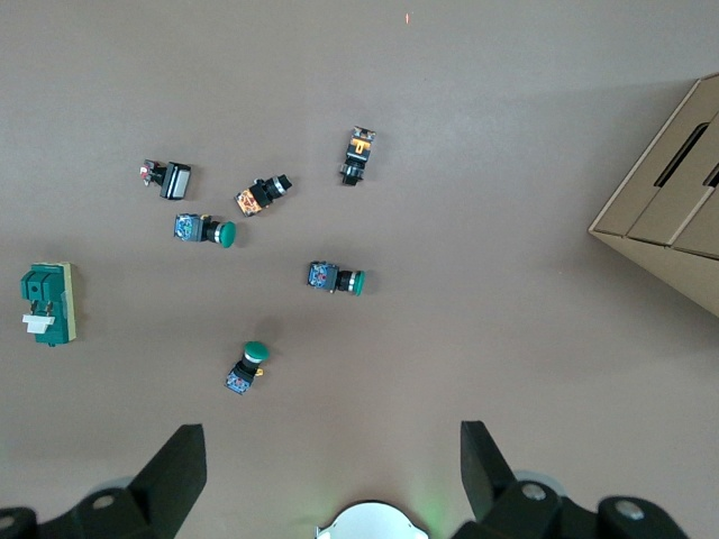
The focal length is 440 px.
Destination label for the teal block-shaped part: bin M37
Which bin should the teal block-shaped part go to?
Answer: Bin M37
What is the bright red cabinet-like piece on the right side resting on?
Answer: The piece on the right is beige rather than red, and it appears to be on the grey surface.
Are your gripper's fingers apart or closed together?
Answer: The fingers are apart, with a wide gap between them.
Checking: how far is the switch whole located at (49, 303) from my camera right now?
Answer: Around 62.6 cm.
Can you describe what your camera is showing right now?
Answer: Several small switch-like parts, some with round teal caps and some black, are scattered on a plain grey surface, with a teal block-shaped part at the left. A beige piece with dark slots sits at the right edge. My two dark gripper fingers reach in from the bottom, with a white rounded object between them.
